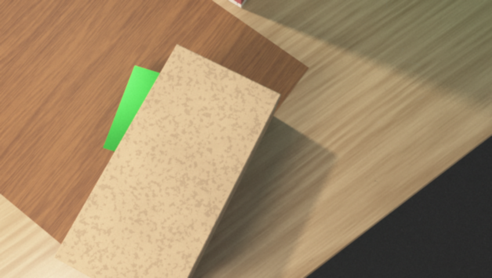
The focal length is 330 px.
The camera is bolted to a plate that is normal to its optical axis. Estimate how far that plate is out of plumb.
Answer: approximately 81°
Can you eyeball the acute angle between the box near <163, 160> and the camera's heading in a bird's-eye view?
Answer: approximately 26°
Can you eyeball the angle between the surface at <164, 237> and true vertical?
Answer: approximately 90°
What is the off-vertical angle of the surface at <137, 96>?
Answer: approximately 90°
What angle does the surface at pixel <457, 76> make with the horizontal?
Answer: approximately 0°
